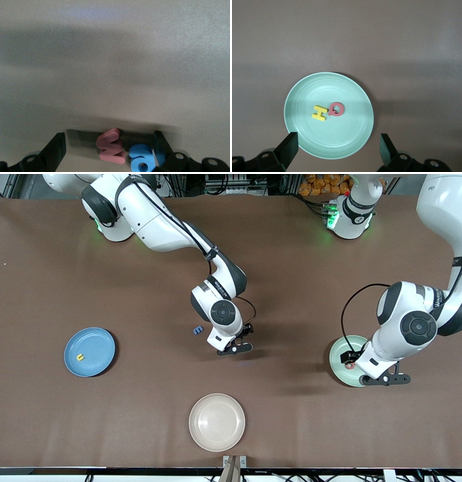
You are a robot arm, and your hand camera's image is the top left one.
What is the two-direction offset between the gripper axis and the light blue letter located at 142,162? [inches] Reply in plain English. It needs 1.3 inches to the right and 0.7 inches down.
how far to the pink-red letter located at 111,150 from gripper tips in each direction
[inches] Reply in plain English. Looks like 0.1 inches to the right, 0.3 inches down and 0.8 inches back.
